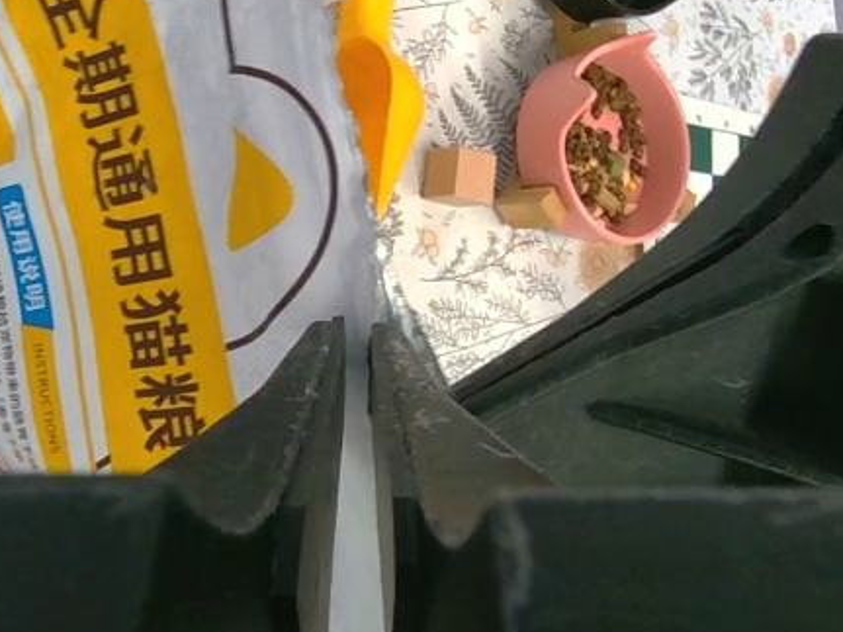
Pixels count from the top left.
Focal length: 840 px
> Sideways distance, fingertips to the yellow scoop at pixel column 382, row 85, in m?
0.01 right
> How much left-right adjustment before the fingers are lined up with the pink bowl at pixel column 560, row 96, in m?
0.12 right
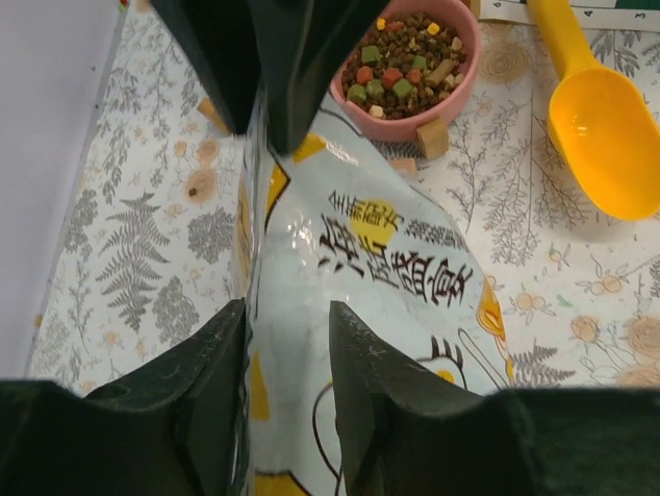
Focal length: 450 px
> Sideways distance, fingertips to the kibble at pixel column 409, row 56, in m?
0.10 right
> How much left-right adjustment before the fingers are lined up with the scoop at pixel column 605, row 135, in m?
0.24 right
